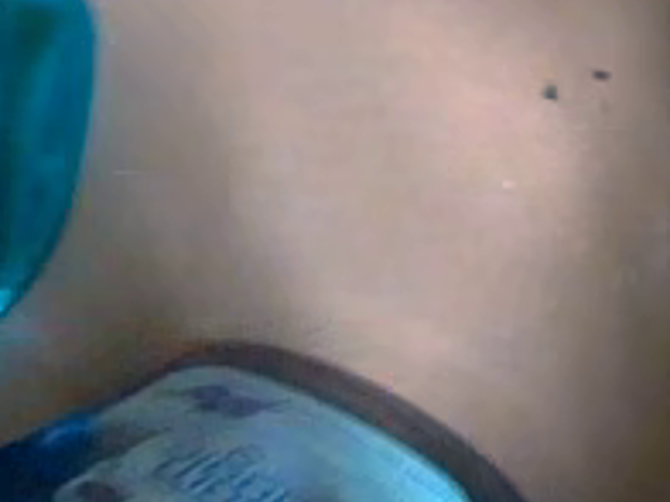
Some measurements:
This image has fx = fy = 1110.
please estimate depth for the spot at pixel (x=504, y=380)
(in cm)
18.8 cm
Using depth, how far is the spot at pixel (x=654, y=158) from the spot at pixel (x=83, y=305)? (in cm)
12.4 cm
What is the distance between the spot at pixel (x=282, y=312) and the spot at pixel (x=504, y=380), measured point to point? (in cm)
4.6 cm
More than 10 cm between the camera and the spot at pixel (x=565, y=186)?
yes
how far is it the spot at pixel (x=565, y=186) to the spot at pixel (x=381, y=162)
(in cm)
3.4 cm
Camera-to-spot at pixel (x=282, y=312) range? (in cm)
21.0 cm
